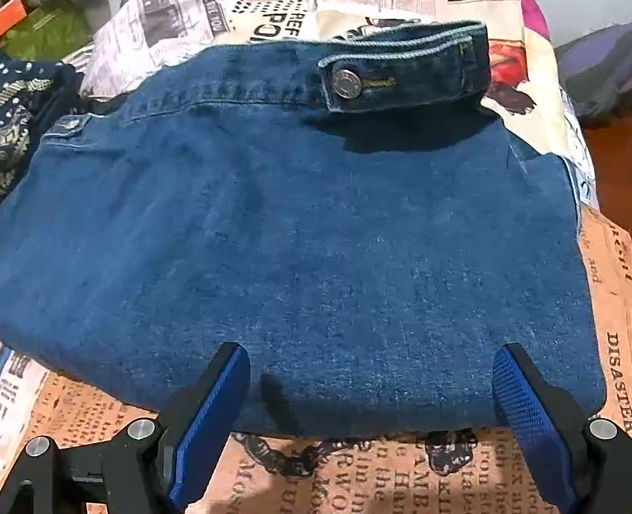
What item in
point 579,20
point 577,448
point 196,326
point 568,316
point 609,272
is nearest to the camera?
point 577,448

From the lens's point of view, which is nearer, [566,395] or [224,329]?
[566,395]

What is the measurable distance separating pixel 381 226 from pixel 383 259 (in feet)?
0.065

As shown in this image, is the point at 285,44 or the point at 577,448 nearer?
the point at 577,448

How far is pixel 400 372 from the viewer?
0.130 meters

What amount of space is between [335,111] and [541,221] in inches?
4.66

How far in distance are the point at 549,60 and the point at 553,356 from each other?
0.558 meters

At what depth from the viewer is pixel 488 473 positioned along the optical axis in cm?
13.8

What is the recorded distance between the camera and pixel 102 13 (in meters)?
1.276

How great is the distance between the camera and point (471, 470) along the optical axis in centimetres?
13.9

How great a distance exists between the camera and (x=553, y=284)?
0.466 feet

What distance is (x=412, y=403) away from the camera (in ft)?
0.413

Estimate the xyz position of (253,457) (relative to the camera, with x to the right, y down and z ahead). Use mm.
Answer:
(-27, 80, 143)

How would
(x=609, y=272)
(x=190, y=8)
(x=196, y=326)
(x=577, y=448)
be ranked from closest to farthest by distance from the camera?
(x=577, y=448) → (x=196, y=326) → (x=609, y=272) → (x=190, y=8)

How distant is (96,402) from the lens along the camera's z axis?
0.182 metres

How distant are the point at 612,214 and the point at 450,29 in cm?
98.8

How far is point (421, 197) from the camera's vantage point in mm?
185

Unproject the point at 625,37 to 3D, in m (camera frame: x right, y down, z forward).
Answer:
(0.924, -0.685, 0.778)

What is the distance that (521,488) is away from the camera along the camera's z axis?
0.429 ft

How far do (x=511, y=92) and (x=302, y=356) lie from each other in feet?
1.416

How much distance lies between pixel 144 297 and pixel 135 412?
5.9cm

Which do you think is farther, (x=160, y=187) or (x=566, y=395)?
(x=160, y=187)

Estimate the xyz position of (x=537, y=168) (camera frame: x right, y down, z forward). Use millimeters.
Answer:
(120, -49, 186)
